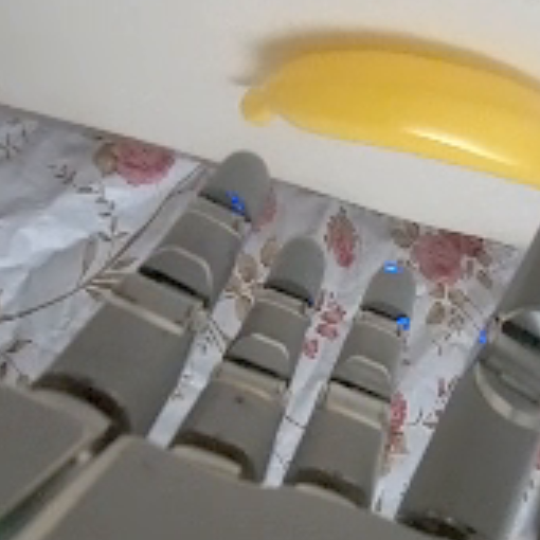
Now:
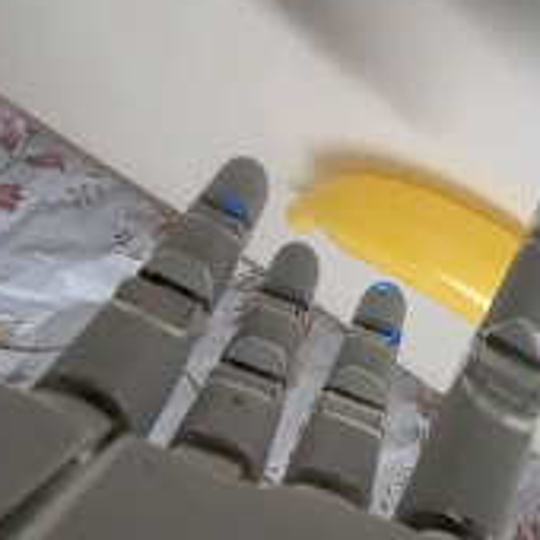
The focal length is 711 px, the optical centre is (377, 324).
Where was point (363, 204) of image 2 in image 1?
[322, 86]
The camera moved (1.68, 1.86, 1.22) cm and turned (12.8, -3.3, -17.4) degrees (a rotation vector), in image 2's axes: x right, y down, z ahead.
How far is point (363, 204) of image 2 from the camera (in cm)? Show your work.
Match in image 1: (322, 86)
Lens distortion: small, but non-square pixels can throw off triangulation
Depth ~ 26.7 cm
